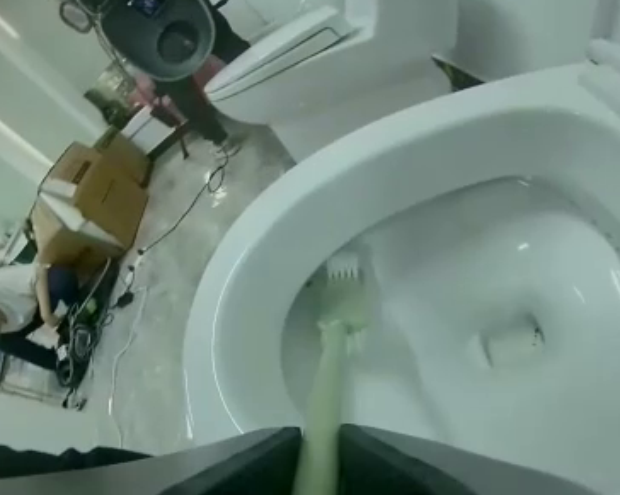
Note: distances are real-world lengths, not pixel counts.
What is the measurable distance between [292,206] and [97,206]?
1.600m

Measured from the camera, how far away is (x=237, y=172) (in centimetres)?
129.3

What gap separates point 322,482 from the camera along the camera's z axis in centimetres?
7.5

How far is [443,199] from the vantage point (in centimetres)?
27.5

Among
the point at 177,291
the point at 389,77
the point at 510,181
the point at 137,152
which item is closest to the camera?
the point at 510,181

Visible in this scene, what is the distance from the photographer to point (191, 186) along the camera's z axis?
1455mm

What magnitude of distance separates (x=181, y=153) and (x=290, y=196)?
1.965 meters

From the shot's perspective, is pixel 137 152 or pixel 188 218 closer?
pixel 188 218

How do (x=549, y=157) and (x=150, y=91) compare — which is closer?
(x=549, y=157)

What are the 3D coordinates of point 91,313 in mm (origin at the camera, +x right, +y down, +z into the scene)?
(-1184, 299, 1129)

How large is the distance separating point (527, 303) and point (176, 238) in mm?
1340

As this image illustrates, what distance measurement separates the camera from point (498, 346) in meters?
0.311

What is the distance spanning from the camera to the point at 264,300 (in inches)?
8.78

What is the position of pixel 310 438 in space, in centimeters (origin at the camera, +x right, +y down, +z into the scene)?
(-0.1, 8.2, 9.2)

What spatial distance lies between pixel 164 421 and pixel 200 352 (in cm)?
82.7

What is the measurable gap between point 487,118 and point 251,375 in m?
0.294

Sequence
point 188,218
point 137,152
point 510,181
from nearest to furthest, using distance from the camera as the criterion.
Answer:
1. point 510,181
2. point 188,218
3. point 137,152

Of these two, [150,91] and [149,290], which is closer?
[149,290]

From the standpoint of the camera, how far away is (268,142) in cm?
130.2

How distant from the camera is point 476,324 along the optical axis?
0.313 meters

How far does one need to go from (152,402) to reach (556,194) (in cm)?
116.6

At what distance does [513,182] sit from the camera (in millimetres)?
242

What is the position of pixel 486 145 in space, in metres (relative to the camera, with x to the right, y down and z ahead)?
(0.158, -0.100, 0.206)
